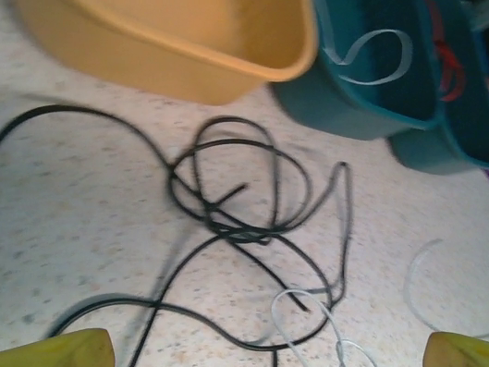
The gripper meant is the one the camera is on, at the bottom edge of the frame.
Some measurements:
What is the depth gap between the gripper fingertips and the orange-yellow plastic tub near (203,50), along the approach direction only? 4.5 in
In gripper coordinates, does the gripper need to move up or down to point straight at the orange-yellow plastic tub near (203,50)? up
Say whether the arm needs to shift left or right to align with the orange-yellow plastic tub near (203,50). left
